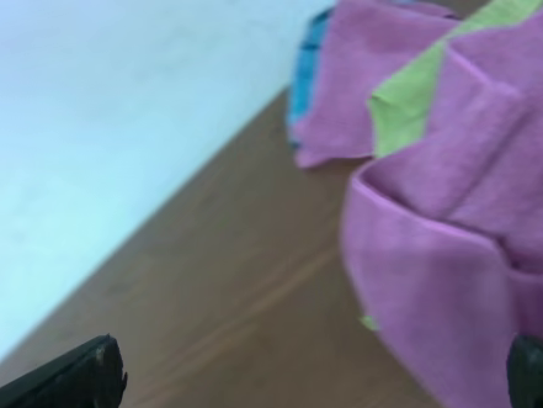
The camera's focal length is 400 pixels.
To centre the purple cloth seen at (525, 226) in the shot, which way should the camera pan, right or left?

right

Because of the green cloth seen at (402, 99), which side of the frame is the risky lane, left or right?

right

